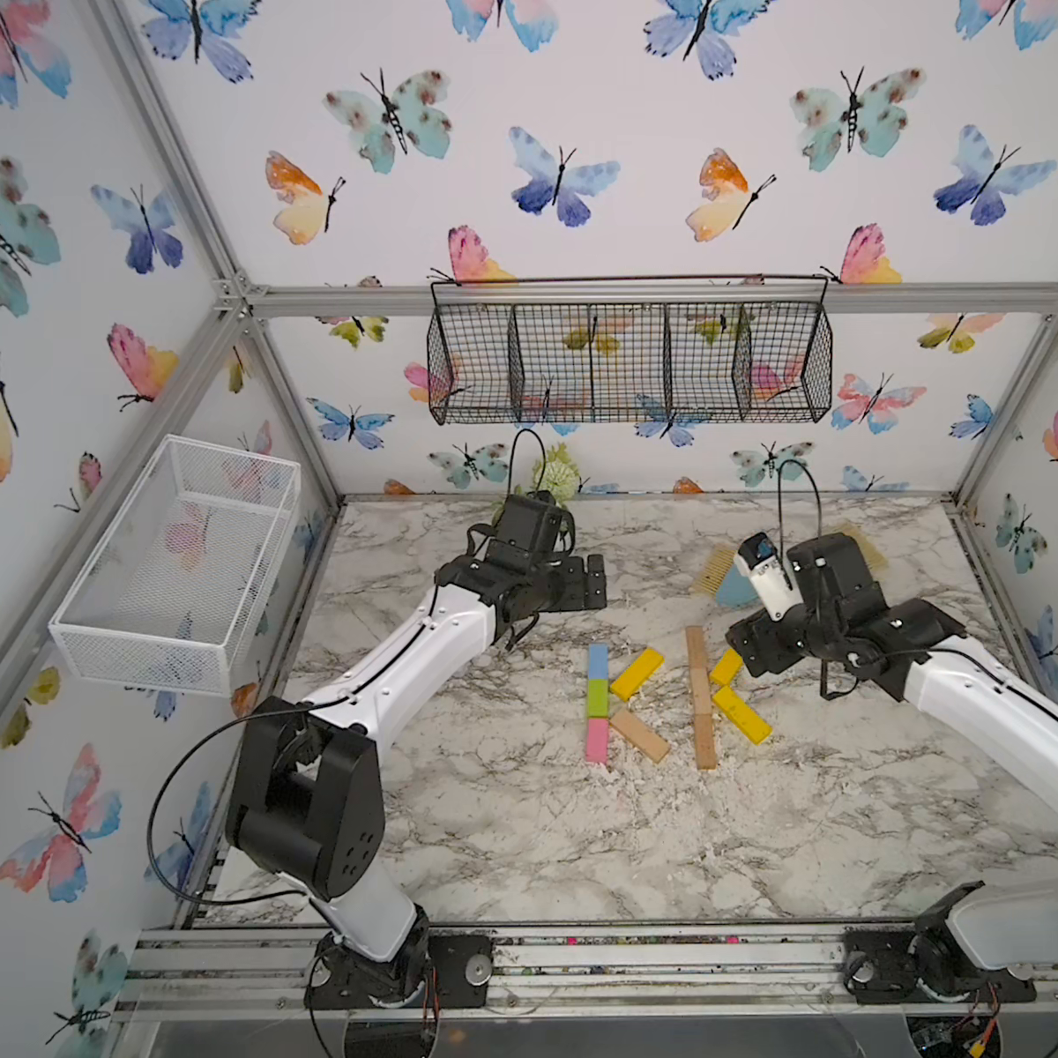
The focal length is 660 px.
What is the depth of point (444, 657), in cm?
55.8
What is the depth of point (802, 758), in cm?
91.7
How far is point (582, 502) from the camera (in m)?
1.240
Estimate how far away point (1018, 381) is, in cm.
106.3
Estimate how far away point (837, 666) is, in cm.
101.3
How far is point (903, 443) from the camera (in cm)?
117.6
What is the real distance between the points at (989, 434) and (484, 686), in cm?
95.1
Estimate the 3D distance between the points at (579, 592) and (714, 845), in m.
0.370
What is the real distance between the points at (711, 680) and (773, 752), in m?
0.134
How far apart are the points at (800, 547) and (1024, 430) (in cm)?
69.4
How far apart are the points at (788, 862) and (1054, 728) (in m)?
0.450
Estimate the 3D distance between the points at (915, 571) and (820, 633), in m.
0.563
